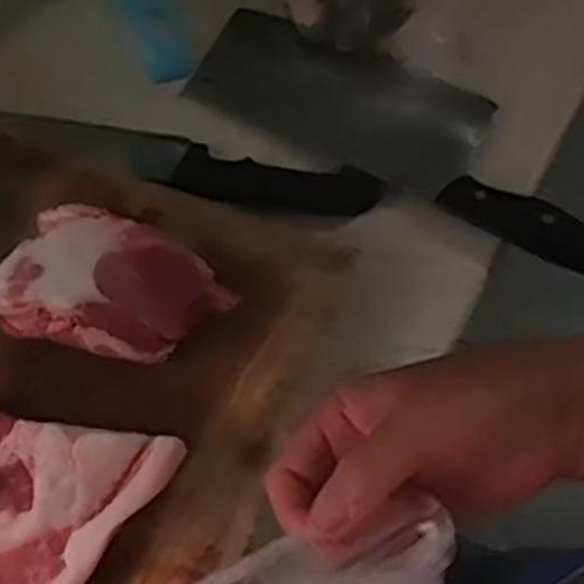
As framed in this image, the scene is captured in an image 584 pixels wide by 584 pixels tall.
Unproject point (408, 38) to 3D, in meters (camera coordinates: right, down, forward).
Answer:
(0.072, -0.162, 0.580)

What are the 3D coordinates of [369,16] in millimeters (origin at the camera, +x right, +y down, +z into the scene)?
(47, -176, 577)

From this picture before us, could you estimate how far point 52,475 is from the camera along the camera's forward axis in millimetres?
404

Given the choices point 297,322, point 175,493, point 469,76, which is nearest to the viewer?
point 175,493

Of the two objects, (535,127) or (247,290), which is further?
(535,127)

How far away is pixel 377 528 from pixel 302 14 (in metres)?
0.39

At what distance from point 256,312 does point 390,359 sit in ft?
0.27

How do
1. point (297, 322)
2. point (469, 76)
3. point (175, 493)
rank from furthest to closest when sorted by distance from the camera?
point (469, 76) → point (297, 322) → point (175, 493)

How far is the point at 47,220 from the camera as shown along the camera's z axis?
0.45 metres

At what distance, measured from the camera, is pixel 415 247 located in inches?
21.79

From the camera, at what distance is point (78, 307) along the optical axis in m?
0.43

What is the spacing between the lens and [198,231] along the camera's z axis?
507mm

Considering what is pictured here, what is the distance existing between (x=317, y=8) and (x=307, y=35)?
1.9 centimetres

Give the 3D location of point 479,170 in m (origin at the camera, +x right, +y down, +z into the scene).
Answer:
(0.125, -0.082, 0.622)

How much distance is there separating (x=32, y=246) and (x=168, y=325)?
80 millimetres

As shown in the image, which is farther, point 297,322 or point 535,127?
point 535,127

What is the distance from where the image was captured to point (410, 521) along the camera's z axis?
32.3cm

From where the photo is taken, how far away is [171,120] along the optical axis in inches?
22.86

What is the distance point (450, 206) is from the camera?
56.0 cm

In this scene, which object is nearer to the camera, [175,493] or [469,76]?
[175,493]

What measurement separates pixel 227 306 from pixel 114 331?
0.07 metres

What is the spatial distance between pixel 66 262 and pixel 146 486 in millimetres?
121
